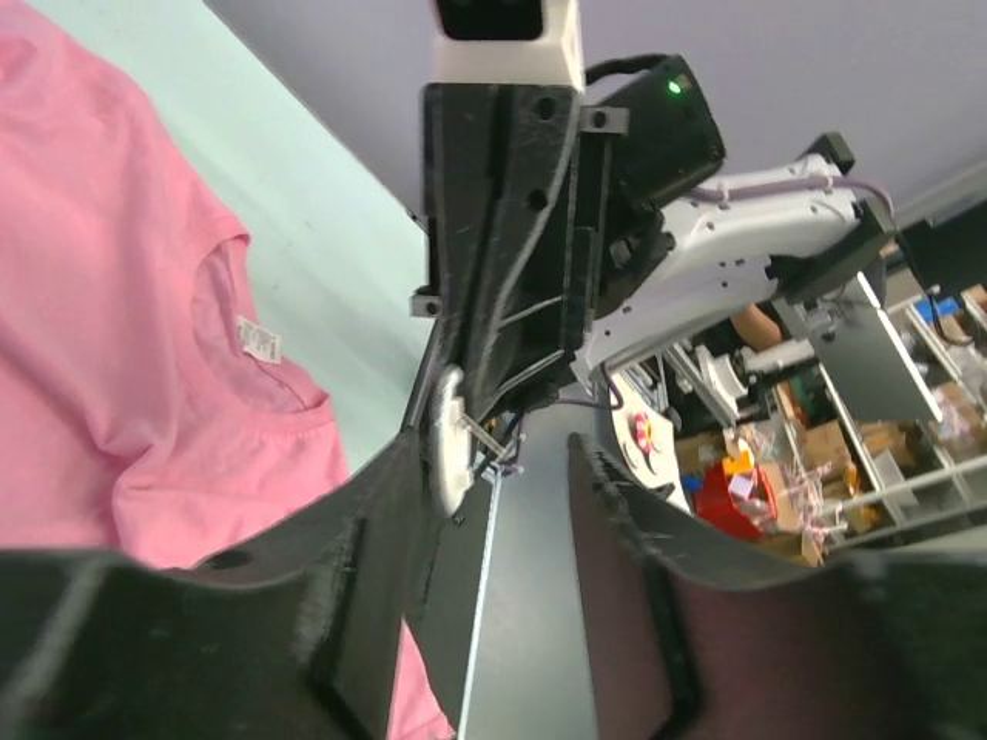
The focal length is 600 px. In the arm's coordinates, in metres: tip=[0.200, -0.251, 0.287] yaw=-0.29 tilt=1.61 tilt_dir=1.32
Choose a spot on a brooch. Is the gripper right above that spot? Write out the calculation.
Brooch: at (449, 440)
Going straight down, the gripper lands at: (72, 674)
Error right in the image ~ 0.010 m
Error up in the image ~ 0.021 m
Image right, in the arm's axes = (cos(yaw), sin(yaw)) = (cos(-0.29), sin(-0.29)) = (0.958, -0.286)
Image up, in the arm's axes = (-sin(yaw), cos(yaw)) = (0.286, 0.958)
Move = error right * image right + error up * image up = 0.010 * (0.958, -0.286) + 0.021 * (0.286, 0.958) = (0.016, 0.017) m
New position = tip + move = (0.200, -0.251) + (0.016, 0.017) = (0.216, -0.234) m
Distance to move = sqrt(0.016**2 + 0.017**2) = 0.023 m
Lined up (within 0.02 m)? 0.023 >= 0.02, so no
